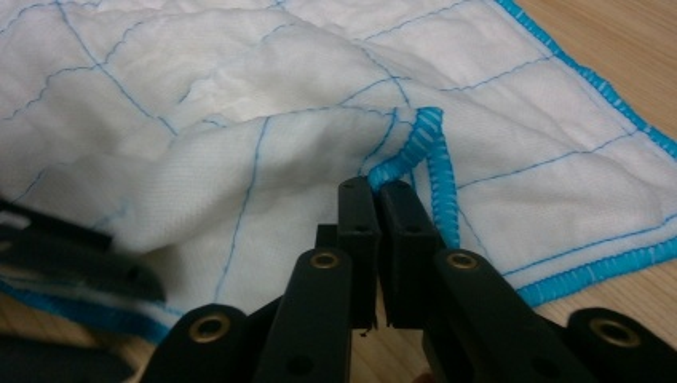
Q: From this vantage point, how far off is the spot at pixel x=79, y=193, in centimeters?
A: approx. 10.6 centimeters
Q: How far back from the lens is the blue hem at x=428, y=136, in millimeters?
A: approx. 98 millimeters
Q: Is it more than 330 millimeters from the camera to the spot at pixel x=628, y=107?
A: no
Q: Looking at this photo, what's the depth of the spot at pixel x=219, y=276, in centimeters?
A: approx. 9.7 centimeters
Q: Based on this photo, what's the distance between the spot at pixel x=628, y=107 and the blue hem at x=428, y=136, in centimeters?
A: approx. 10.6 centimeters
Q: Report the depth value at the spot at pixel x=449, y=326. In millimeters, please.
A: approx. 64 millimeters
